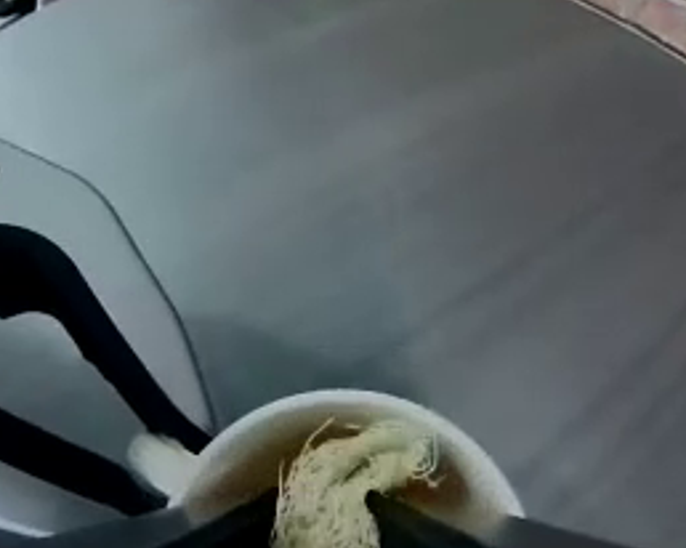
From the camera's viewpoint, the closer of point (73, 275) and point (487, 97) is point (73, 275).
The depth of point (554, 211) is 0.247 meters.
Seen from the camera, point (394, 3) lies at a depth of 0.425 meters.
